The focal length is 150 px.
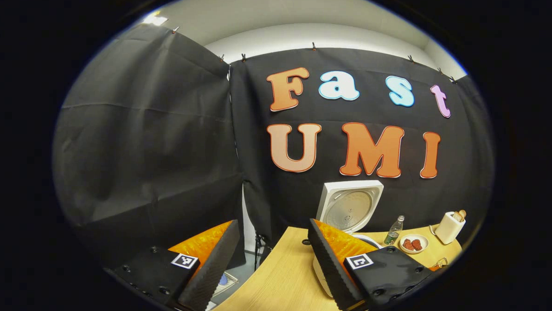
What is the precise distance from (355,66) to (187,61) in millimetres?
943

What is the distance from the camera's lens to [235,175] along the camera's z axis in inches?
36.19

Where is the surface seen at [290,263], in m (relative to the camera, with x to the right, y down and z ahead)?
(0.067, 0.526, 0.478)

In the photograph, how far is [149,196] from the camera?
351mm

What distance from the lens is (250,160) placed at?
959 mm

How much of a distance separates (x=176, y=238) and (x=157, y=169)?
0.332m

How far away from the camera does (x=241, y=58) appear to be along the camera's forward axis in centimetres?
88.7

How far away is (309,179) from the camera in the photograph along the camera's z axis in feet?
2.632

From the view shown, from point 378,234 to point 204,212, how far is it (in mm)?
945

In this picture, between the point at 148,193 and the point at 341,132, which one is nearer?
the point at 148,193

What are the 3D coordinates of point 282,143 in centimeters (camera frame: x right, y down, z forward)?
(3.6, -8.0, 84.6)

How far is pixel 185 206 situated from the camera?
50.4 centimetres

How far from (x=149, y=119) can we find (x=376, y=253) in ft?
2.150

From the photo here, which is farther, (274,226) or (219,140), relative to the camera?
(274,226)

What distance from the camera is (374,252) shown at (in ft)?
0.204

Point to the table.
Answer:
(277, 289)

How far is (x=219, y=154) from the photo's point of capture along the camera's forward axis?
78.0cm

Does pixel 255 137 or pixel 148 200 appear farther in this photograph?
pixel 255 137
